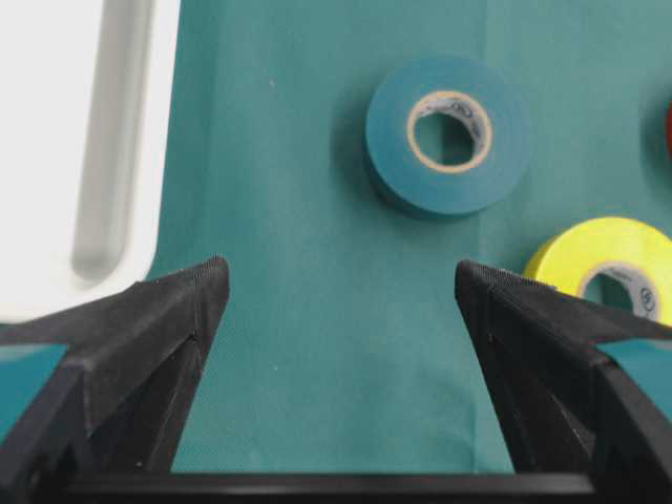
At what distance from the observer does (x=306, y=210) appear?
11.29 inches

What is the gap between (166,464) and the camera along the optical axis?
13.0 cm

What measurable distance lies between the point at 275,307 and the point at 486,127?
11.7cm

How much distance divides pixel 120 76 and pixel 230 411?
0.495ft

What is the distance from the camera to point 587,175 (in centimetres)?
30.2

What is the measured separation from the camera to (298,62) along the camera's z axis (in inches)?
11.77

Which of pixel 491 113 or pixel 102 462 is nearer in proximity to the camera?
pixel 102 462

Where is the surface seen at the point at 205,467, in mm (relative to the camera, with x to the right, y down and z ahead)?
(-47, 87, 263)

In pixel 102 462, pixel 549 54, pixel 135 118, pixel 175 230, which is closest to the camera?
pixel 102 462

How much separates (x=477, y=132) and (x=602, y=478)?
0.719 ft

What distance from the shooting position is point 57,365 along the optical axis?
0.310 feet

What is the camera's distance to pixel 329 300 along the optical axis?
281 mm

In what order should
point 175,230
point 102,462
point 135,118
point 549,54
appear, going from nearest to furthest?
1. point 102,462
2. point 135,118
3. point 175,230
4. point 549,54

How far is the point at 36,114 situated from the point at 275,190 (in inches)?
4.19

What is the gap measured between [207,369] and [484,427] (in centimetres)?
11.7

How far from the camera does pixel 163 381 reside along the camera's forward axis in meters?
0.138

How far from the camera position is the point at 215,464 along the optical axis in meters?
0.264

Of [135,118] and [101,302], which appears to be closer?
[101,302]

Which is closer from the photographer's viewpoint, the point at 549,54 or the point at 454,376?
the point at 454,376

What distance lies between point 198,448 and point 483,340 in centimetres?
15.7

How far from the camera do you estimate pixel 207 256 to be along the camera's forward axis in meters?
0.279

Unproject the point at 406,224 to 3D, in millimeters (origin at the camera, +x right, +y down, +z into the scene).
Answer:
(36, -11, 290)

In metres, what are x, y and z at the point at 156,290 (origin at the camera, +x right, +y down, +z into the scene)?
(-0.033, 0.008, 0.133)
